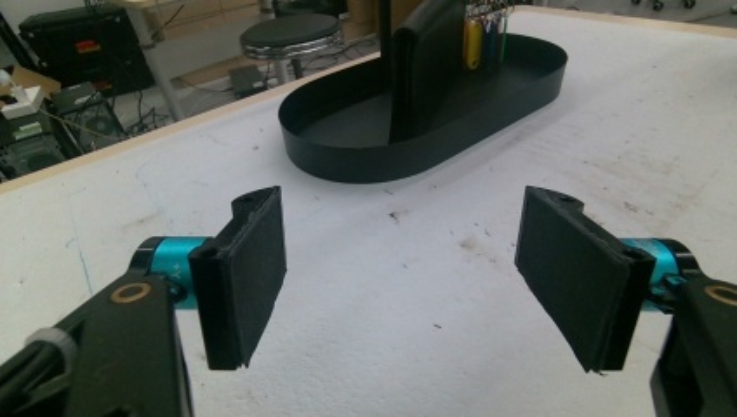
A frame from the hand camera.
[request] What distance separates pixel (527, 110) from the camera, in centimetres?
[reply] 32.5
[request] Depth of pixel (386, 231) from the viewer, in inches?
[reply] 9.1
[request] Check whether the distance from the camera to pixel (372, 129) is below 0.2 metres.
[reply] no
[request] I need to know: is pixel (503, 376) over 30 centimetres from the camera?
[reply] no
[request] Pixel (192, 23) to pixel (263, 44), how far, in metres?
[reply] 0.964
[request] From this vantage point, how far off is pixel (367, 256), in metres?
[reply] 0.216
